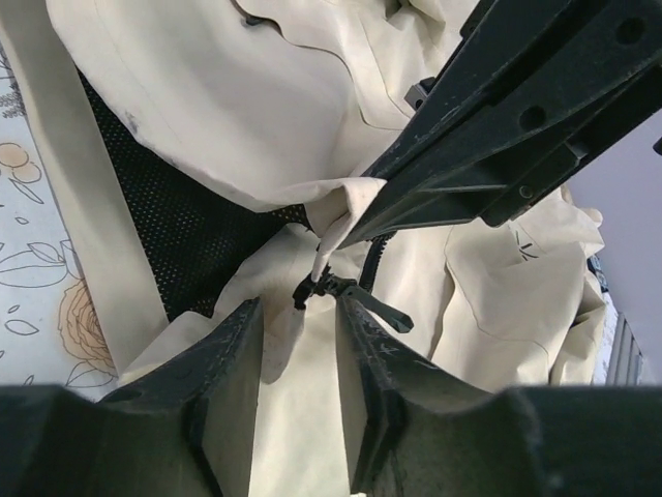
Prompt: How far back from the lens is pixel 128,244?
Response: around 18.1 centimetres

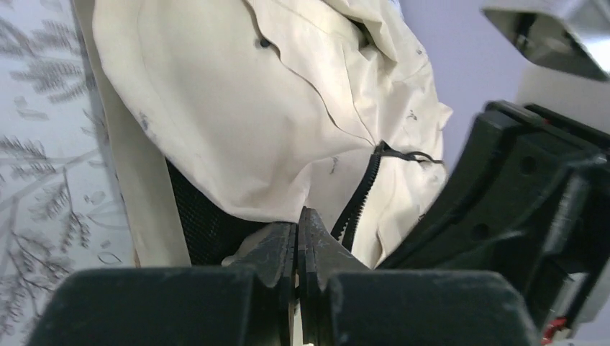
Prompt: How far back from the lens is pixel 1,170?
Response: around 11.8 centimetres

